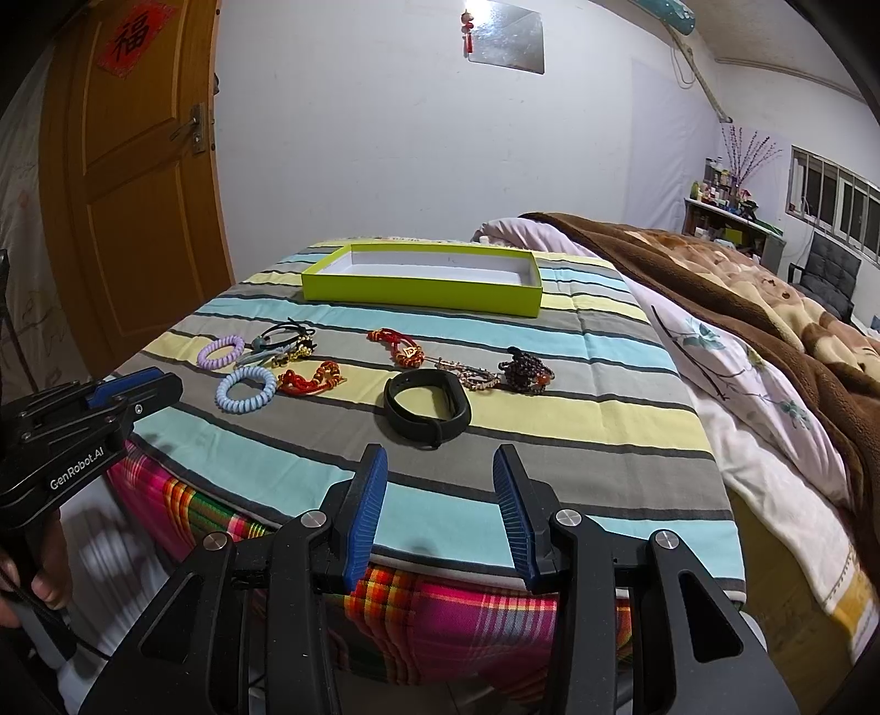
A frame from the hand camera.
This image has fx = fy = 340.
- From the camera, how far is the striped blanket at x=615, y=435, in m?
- Estimated at 0.206 m.
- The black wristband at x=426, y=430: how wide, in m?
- Best guess: 0.053 m.
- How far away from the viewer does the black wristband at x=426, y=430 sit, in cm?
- It's roughly 20.2 cm from the lens.
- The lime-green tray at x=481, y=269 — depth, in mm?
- Roughly 475 mm from the viewpoint.
